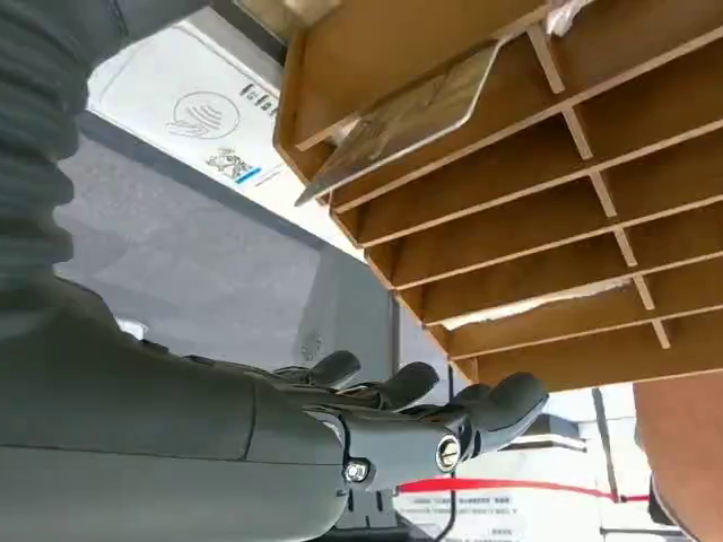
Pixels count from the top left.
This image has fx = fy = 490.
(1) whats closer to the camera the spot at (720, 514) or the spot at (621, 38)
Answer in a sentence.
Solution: I'd say the spot at (621, 38).
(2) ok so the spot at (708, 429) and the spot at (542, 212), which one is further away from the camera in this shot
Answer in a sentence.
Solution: It would be the spot at (708, 429).
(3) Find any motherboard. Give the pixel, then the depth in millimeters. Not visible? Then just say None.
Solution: None
